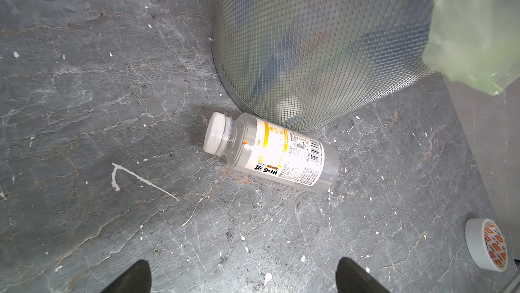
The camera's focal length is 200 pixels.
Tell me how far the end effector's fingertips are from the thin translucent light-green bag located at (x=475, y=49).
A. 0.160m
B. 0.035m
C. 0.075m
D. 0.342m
A
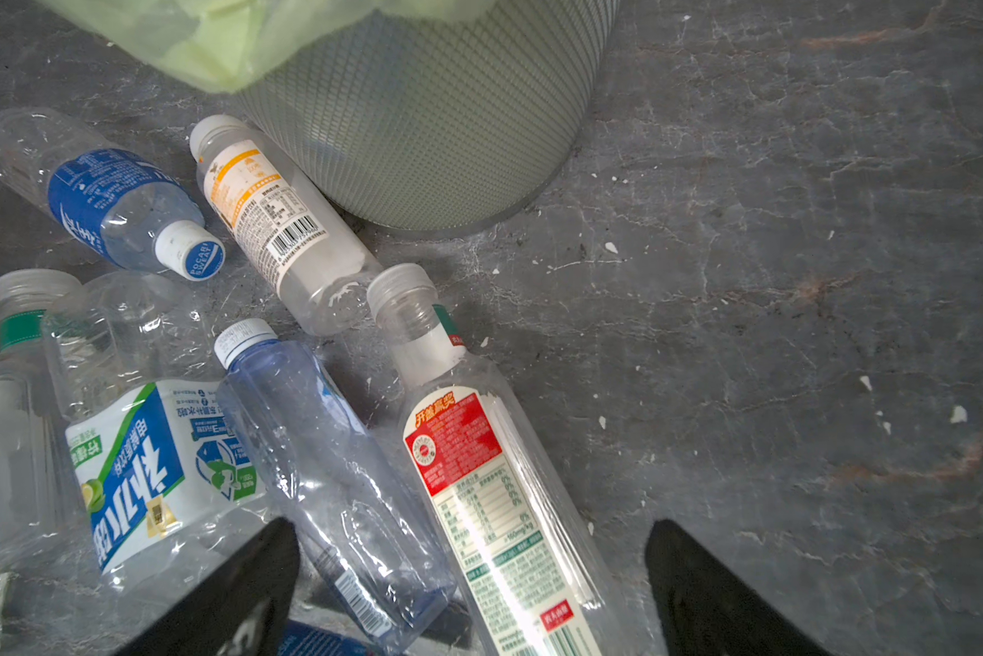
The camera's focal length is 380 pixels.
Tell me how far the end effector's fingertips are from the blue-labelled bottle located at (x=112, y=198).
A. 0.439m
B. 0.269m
B
